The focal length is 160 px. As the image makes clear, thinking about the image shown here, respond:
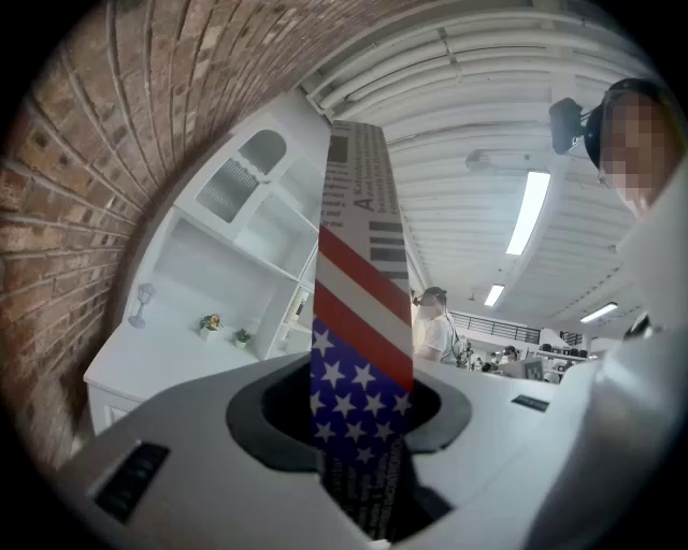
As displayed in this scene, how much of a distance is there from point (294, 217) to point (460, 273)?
3.643 m

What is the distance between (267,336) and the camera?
837 millimetres

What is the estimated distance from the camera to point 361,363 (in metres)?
0.063

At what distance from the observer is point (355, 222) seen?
0.086 metres

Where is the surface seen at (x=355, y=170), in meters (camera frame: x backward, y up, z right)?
(-0.096, 0.069, 0.007)

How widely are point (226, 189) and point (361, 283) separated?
791 mm

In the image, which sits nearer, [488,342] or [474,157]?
[474,157]

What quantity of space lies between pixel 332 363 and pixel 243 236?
3.301 feet

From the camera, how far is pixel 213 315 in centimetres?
69.5

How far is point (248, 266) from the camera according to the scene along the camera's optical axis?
92.8cm

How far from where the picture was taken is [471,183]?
1.409 meters

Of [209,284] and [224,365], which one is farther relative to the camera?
[209,284]

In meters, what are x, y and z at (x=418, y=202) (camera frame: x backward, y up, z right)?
(-2.041, 1.003, 1.022)

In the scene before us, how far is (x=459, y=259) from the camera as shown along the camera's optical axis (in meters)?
2.754

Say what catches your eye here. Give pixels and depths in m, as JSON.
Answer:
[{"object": "book", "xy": [360, 323], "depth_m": 0.068}]

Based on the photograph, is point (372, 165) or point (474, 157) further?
point (474, 157)

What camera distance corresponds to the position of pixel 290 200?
3.356ft

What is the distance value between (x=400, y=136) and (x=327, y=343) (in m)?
1.974
